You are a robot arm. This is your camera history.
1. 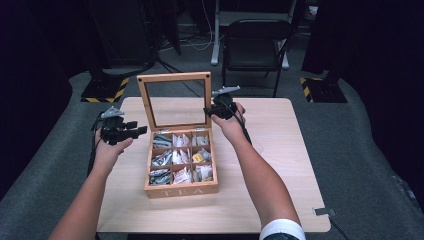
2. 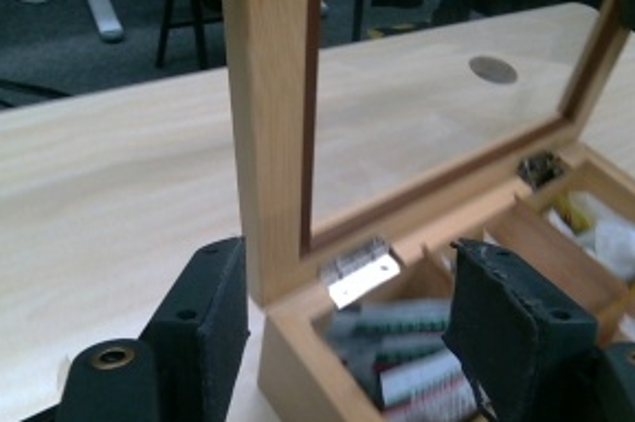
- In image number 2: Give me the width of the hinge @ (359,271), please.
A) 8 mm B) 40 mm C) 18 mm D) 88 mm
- C
